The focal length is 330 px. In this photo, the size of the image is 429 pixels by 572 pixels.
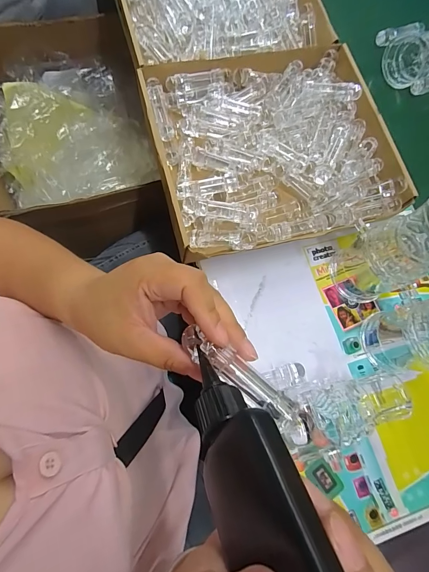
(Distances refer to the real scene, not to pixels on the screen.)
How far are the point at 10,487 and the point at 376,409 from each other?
34.0cm

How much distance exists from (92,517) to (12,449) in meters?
0.077

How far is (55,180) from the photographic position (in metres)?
0.693

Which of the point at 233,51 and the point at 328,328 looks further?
the point at 233,51

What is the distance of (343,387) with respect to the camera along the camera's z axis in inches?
14.66

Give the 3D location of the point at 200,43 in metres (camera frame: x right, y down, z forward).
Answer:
(-0.021, -0.369, 0.489)

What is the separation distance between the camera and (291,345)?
0.421 metres

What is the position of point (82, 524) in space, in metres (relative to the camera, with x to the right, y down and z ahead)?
(-0.090, 0.161, 0.230)

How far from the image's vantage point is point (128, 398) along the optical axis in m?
0.409

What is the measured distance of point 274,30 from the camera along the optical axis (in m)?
0.481

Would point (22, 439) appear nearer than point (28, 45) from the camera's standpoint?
Yes

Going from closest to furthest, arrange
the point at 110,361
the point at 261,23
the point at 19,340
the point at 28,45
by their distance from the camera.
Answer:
the point at 19,340
the point at 110,361
the point at 261,23
the point at 28,45

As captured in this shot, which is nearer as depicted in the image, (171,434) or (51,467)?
(51,467)

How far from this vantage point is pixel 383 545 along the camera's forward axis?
36.7 cm

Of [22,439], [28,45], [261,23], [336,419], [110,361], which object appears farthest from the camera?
[28,45]

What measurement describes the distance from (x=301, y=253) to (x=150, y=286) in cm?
30.3

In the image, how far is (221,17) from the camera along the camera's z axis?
0.472m

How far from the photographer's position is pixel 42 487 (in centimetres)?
21.9

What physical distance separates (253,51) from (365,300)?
0.396 metres

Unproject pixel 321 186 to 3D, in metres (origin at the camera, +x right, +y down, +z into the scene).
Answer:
(0.148, -0.139, 0.457)

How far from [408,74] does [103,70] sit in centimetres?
59.4

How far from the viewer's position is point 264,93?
1.555 ft

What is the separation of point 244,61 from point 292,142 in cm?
14.9
